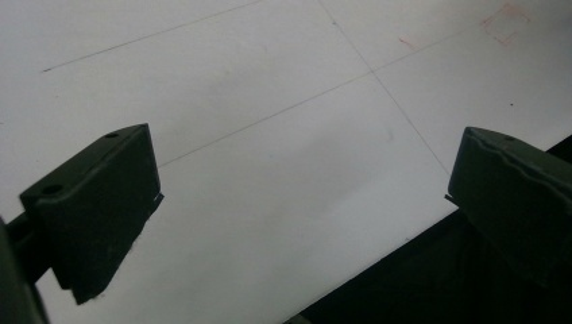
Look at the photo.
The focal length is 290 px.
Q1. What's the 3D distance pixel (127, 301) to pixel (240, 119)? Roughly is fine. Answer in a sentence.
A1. That's roughly 11 cm.

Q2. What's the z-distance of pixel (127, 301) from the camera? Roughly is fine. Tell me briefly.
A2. Maybe 14 cm.

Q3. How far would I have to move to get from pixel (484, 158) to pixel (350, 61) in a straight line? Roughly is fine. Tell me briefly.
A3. Close to 15 cm.

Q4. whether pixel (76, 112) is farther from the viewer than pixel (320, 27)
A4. no

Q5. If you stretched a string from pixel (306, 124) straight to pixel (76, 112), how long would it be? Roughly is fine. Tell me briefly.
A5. Just about 14 cm.

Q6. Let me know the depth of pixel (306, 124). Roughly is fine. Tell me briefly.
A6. Approximately 19 cm.

